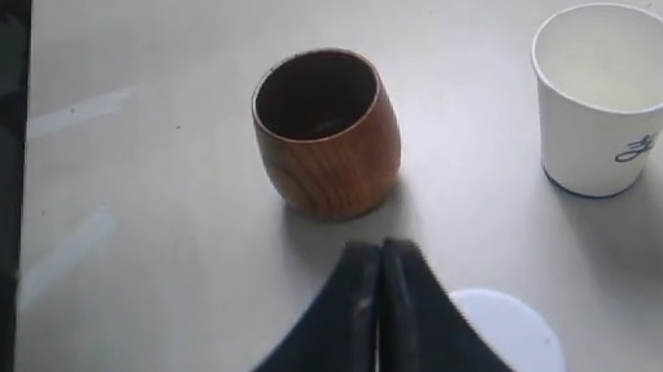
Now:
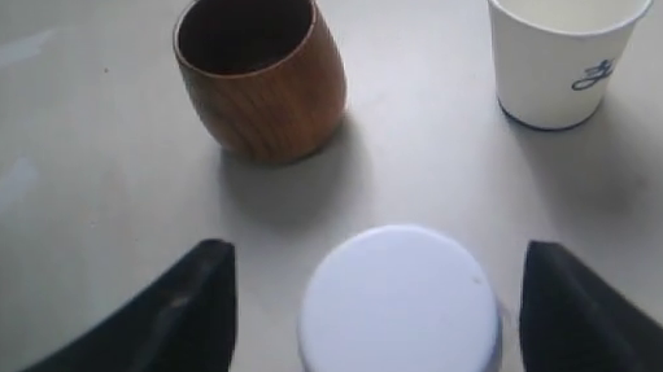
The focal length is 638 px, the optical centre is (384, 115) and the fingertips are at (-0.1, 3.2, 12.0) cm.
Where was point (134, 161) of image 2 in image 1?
[204, 212]
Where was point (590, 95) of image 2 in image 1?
[632, 166]
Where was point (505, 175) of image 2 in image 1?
[551, 239]
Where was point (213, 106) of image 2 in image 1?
[284, 167]
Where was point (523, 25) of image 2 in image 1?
[571, 102]
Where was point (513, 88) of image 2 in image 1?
[559, 158]
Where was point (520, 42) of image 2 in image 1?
[568, 117]
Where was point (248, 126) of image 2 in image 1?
[314, 185]
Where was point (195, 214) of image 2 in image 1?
[260, 265]
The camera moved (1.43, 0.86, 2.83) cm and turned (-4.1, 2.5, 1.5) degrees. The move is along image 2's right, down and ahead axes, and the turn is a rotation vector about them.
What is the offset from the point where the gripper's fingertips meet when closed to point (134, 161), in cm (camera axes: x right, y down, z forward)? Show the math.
In image 1: (204, 212)
Lens distortion: small
Without the rotation = (204, 212) rotated by (4.1, -2.5, -1.5) degrees = (177, 172)
Parallax in x = 177 − 134 = 43 px
Pixels from centre = 177 − 384 = -207 px
Depth = (focal length × move right − pixels from centre × move ahead) ÷ parallax = (638 × 1.43 − (-207) × 2.83) ÷ 43 = (912.34 − (-585.81)) ÷ 43 = 1498.15 ÷ 43 = 34.8 cm
Right of the camera = (x − centre x) × depth ÷ focal length = (134 − 384) × 34.8 ÷ 638 = -13.6 cm
Down from the camera = (y − centre y) × depth ÷ focal length = (161 − 115) × 34.8 ÷ 638 = 2.5 cm
From the fingertips = (right, down, depth) − fingertips = (-13.6, 2.5, 34.8) − (-0.1, 3.2, 12.0) = (-13.5, -0.7, 22.8) cm
Between the fingers? no
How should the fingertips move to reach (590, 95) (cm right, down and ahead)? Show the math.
In image 1: (632, 166)
Lens distortion: small
Without the rotation = (632, 166) rotated by (4.1, -2.5, -1.5) degrees = (600, 114)
Parallax in y = 114 − 95 = 19 px
Pixels from centre = 114 − 115 = -1 px
Depth = (focal length × move down − pixels from centre × move ahead) ÷ parallax = (638 × 0.86 − (-1) × 2.83) ÷ 19 = (548.68 − (-2.83)) ÷ 19 = 551.51 ÷ 19 = 29.0 cm
Right of the camera = (x − centre x) × depth ÷ focal length = (590 − 384) × 29.0 ÷ 638 = 9.4 cm
Down from the camera = (y − centre y) × depth ÷ focal length = (95 − 115) × 29.0 ÷ 638 = -0.9 cm
From the fingertips = (right, down, depth) − fingertips = (9.4, -0.9, 29.0) − (-0.1, 3.2, 12.0) = (9.5, -4.1, 17.0) cm
Between the fingers? no
